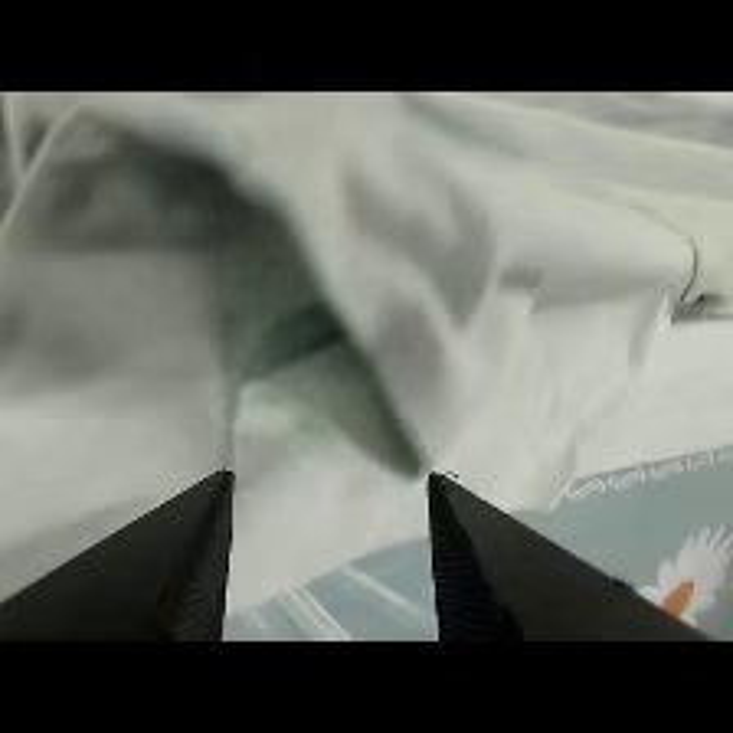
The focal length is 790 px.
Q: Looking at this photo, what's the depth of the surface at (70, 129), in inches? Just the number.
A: 6.6
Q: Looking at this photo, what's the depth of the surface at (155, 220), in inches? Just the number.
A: 7.3
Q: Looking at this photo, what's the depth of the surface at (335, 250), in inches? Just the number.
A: 8.6
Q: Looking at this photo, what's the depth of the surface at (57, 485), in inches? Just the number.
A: 7.9
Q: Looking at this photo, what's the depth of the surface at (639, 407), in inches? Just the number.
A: 14.0
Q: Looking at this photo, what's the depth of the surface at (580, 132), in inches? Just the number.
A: 10.1
